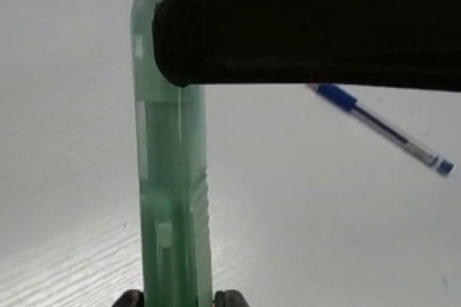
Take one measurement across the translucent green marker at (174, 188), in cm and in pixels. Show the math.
Actual span ≈ 1.2 cm
Endpoints: (140, 190), (206, 187)
Span in pixels = √((206 - 140)² + (190 - 187)²) = 66 px
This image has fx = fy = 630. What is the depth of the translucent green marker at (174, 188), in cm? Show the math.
Distance = focal length × actual span / span in pixels = 630 × 1.2 / 66 = 11.5 cm
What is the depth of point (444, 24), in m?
0.094
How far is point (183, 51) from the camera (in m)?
0.104
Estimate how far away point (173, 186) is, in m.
0.114
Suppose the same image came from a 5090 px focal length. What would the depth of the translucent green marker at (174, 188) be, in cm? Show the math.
Distance = focal length × actual span / span in pixels = 5090 × 1.2 / 66 = 92.5 cm
